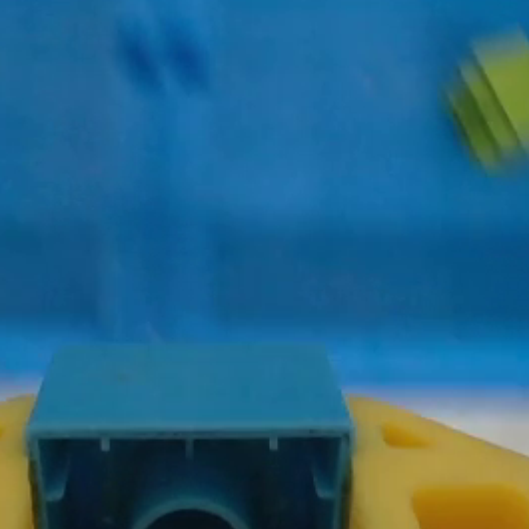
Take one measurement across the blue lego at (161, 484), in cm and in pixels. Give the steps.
Physical span ≈ 2.8 cm
Opposite edges: (32, 484), (348, 484)
Apparent span = 348 − 32 = 316 px
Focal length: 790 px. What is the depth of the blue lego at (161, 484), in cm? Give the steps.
Distance from the camera = focal length × physical span ÷ apparent span = 790 × 2.8 ÷ 316 = 7.0 cm
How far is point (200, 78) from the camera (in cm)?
16.7
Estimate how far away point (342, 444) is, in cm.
7.2
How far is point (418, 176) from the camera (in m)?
0.275
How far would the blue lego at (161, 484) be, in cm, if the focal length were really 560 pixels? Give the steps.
Distance from the camera = focal length × physical span ÷ apparent span = 560 × 2.8 ÷ 316 = 5.0 cm
